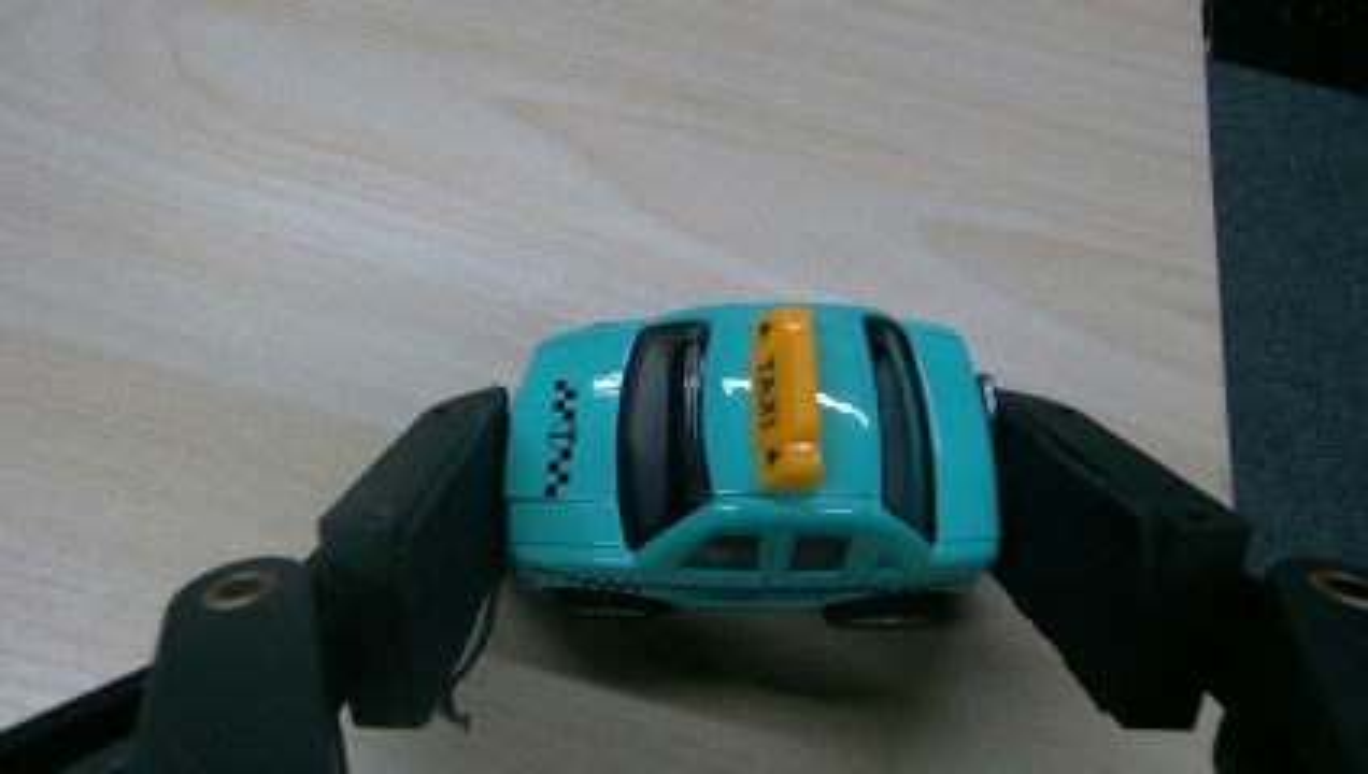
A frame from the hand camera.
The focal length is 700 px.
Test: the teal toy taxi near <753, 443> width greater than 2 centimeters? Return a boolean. true
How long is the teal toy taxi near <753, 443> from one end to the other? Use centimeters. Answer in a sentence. My estimate is 5.4 centimeters.
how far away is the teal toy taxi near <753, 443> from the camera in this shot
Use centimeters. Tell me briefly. About 7.1 centimeters.
